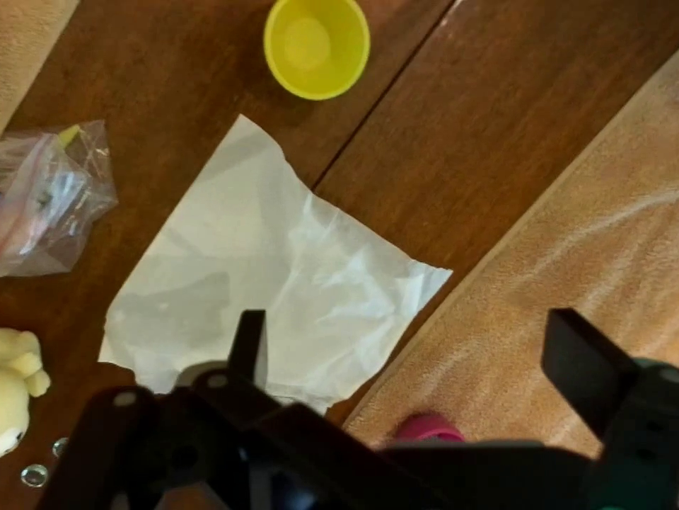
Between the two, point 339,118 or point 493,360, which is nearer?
point 339,118

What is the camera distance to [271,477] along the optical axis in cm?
9.4

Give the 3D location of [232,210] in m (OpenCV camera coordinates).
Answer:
(-0.073, -0.031, 0.351)

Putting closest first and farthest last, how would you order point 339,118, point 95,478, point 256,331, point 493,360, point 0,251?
point 95,478, point 256,331, point 0,251, point 339,118, point 493,360

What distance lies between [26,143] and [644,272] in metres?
0.46

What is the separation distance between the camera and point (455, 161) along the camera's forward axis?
37.4cm

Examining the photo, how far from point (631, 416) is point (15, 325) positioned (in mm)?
377

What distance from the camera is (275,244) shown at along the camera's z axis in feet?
1.20

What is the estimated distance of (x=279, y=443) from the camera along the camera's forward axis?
0.09 m

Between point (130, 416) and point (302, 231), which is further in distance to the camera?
point (302, 231)

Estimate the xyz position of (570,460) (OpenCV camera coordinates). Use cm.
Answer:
(4.1, 3.6, 9.4)

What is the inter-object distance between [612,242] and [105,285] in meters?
0.39

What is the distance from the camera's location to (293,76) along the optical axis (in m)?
0.31

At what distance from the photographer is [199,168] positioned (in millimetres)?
338

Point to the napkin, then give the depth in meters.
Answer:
(271, 263), 0.369 meters

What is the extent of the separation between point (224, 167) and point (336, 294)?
0.397 ft

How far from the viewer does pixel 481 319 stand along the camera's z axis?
16.79 inches

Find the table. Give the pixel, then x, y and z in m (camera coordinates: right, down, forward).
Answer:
(476, 163), at (0.097, -0.065, 0.378)

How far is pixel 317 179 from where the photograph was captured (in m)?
0.36
